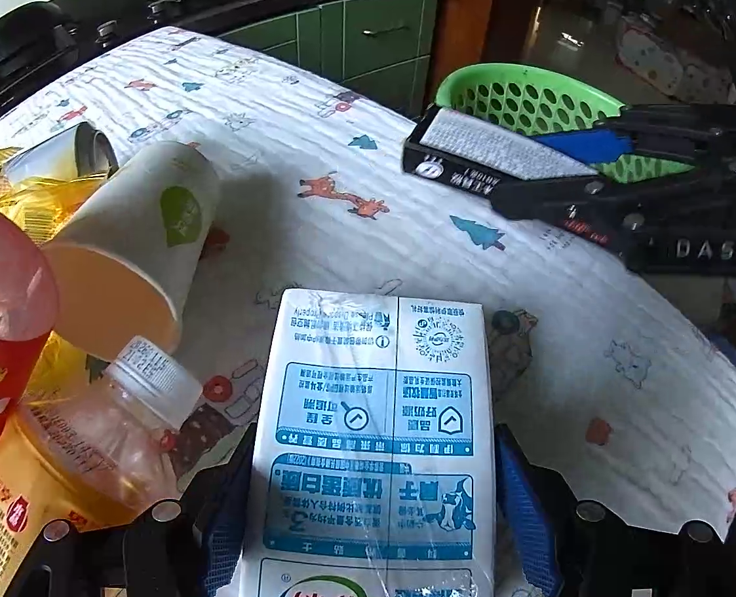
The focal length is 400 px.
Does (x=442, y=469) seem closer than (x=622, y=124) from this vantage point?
Yes

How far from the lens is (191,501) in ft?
0.246

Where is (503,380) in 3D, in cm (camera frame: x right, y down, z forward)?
(5.4, 3.2, 15.3)

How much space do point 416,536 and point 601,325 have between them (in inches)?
5.43

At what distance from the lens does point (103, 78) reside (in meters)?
0.341

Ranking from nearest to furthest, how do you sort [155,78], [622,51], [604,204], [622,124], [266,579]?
[266,579] < [604,204] < [622,124] < [155,78] < [622,51]

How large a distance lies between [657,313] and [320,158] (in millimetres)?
210

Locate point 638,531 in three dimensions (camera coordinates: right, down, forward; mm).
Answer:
(59, 50, 63)

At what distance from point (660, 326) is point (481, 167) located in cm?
12.5

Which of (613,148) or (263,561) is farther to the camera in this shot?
(613,148)

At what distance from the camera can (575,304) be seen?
17.6cm

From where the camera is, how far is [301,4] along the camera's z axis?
2.057 ft

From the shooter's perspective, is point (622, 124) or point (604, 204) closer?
point (604, 204)

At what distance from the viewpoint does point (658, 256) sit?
0.332ft

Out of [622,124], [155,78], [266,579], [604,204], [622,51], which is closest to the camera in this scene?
[266,579]

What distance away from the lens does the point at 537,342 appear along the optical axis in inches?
6.44

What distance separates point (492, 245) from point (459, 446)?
4.81 inches

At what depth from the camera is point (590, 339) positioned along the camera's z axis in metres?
0.165

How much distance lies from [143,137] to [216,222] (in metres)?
0.133

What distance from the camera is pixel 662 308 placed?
177 millimetres

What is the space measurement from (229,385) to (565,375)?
0.138 metres

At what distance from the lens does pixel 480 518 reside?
0.288ft

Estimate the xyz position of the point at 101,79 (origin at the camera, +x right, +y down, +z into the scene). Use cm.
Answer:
(-30.6, -25.8, 34.0)
